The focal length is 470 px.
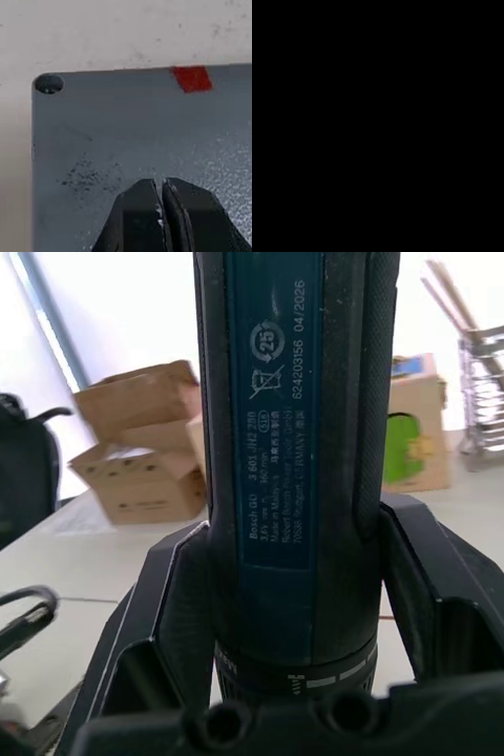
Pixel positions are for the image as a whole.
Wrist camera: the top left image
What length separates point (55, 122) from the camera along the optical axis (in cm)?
12.1

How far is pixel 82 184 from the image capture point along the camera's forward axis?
0.11 m

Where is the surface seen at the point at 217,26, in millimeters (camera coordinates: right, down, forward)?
(50, -53, 261)

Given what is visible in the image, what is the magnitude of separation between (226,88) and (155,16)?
0.456 feet

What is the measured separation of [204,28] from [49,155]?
0.552ft

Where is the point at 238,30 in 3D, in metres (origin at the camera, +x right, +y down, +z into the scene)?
(0.060, -0.051, 0.260)

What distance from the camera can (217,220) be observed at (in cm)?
7.8

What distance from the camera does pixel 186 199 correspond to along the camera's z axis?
0.09m

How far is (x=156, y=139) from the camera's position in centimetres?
12.0

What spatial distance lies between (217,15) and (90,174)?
0.18 m

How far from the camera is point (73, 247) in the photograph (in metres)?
0.10

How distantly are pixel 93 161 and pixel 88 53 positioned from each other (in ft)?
0.43

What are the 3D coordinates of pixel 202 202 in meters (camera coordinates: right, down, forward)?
(0.014, 0.014, 0.085)

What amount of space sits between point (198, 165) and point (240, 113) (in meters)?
0.02

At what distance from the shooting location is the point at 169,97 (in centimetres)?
13.0

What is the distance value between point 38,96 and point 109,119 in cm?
2.0

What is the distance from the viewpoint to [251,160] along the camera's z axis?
117mm

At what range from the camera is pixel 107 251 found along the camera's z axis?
2.94 inches
